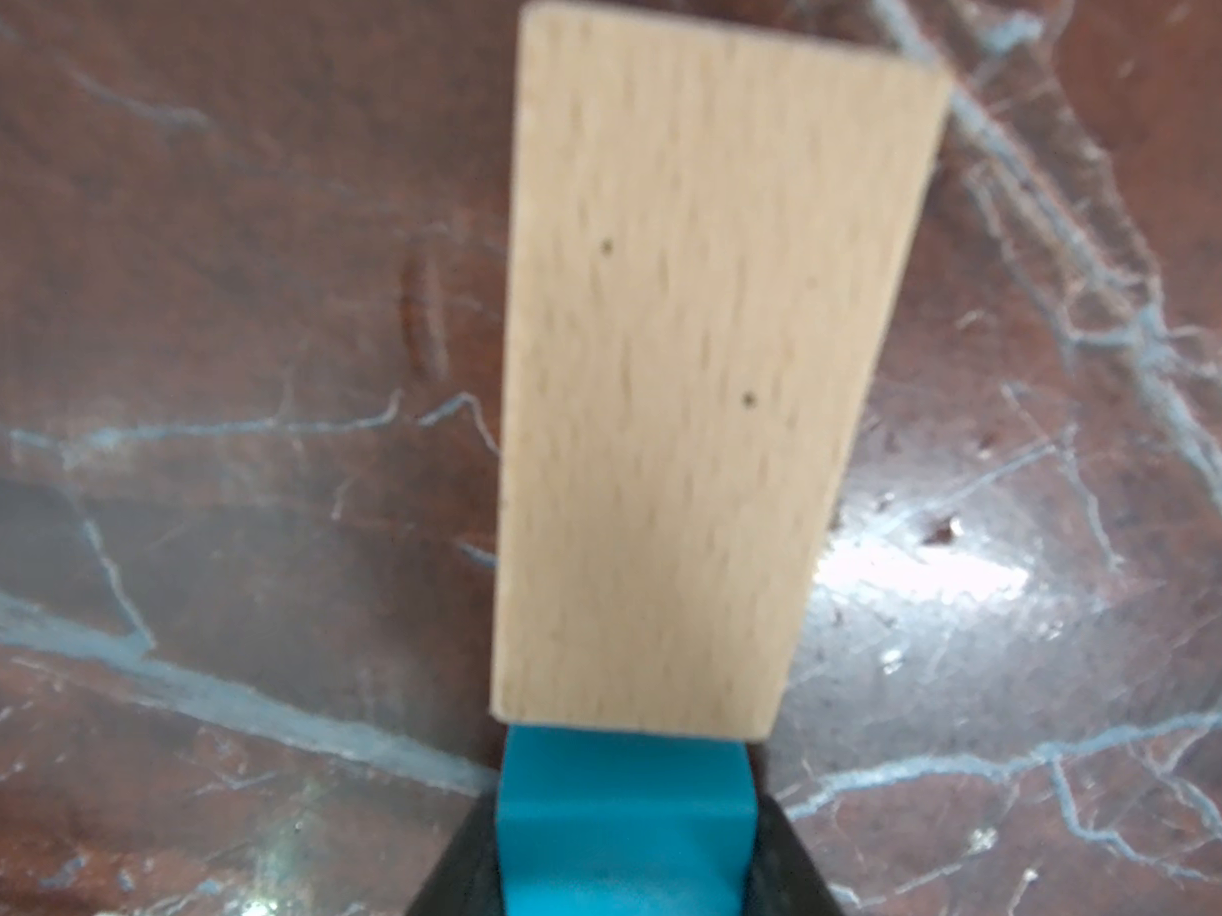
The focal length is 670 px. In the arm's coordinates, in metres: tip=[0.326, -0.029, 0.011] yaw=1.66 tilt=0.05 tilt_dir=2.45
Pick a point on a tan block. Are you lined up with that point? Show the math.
Tan block: pixel (697, 374)
Going straight down, the gripper lands at: (626, 832)
Gap right in the image ≈ 0.005 m
Gap up in the image ≈ 0.069 m
Image right, in the arm's axes = (cos(yaw), sin(yaw)) = (cos(1.66), sin(1.66)) = (-0.089, 0.996)
Image up, in the arm's axes = (-sin(yaw), cos(yaw)) = (-0.996, -0.089)
Move = gap right * image right + gap up * image up = 0.005 * (-0.089, 0.996) + 0.069 * (-0.996, -0.089) = (-0.069, -0.001) m
Target = tip + move = (0.326, -0.029) + (-0.069, -0.001) = (0.257, -0.030) m
Length of the move = sqrt((-0.069)^2 + (-0.001)^2) = 0.069 m
Lined up (within 0.02 m)? 0.069 >= 0.02, so no
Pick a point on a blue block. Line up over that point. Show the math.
Blue block: pixel (621, 778)
Going straight down, the gripper lands at: (626, 832)
Gap right in the image ≈ 0.000 m
Gap up in the image ≈ 0.020 m
Image right, in the arm's axes = (cos(yaw), sin(yaw)) = (cos(1.66), sin(1.66)) = (-0.089, 0.996)
Image up, in the arm's axes = (-sin(yaw), cos(yaw)) = (-0.996, -0.089)
Move = gap right * image right + gap up * image up = 0.000 * (-0.089, 0.996) + 0.020 * (-0.996, -0.089) = (-0.020, -0.002) m
Target = tip + move = (0.326, -0.029) + (-0.020, -0.002) = (0.306, -0.031) m
Length of the move = sqrt((-0.020)^2 + (-0.002)^2) = 0.02010 m
Lined up before moving (within 0.02 m)? 0.02010 >= 0.02, so no
